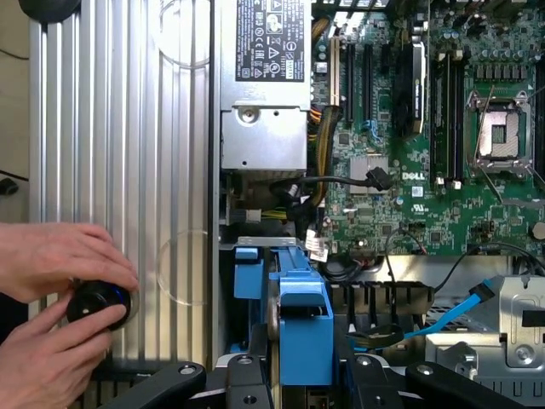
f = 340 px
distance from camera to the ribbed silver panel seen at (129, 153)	41.9 centimetres
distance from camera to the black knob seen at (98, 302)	36.2 centimetres
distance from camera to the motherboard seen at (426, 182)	39.7 centimetres
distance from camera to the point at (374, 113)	39.5 centimetres
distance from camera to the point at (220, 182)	25.5 centimetres
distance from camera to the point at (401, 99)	35.4 centimetres
